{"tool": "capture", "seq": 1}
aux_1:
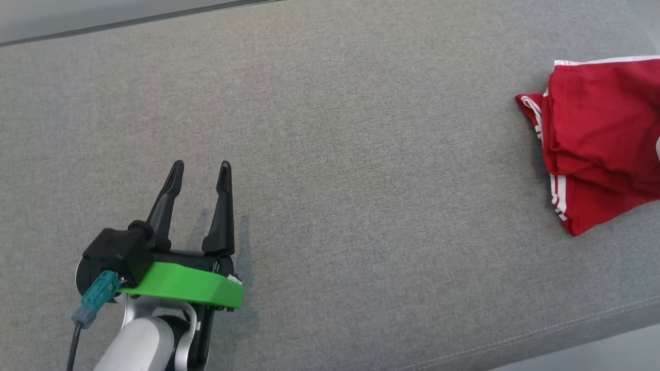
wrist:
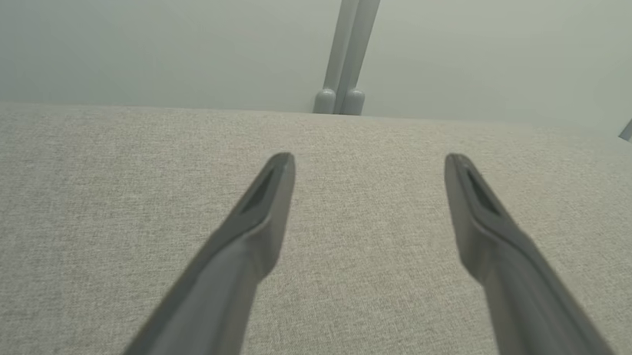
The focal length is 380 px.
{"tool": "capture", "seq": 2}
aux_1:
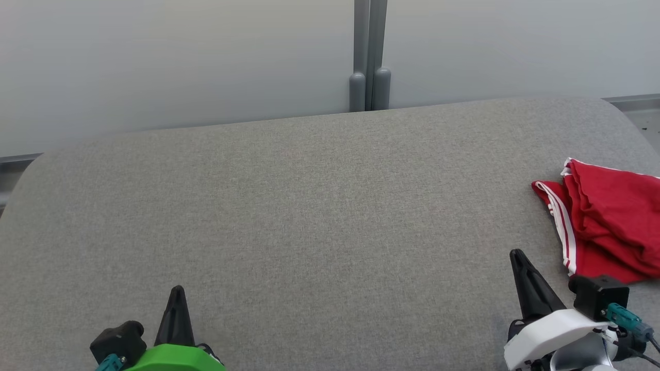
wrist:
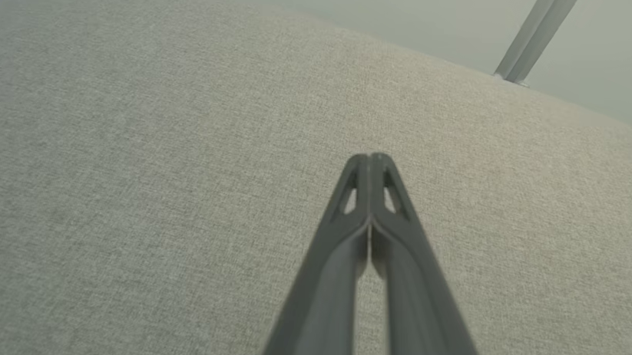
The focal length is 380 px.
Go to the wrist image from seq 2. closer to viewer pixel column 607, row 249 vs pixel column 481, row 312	pixel column 481, row 312
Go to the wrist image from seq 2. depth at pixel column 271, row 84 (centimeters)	30.5
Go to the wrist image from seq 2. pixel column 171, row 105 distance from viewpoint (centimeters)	26.7
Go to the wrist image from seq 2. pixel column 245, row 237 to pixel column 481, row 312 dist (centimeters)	13.6
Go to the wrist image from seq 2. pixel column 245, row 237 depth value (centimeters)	21.1
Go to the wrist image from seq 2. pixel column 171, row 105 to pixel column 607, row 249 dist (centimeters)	32.6
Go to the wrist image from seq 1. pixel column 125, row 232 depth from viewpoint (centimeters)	23.7
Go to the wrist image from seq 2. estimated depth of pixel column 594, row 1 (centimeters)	61.2
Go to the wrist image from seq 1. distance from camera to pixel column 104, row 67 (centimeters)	60.4
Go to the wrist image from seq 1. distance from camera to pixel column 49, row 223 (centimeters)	23.4
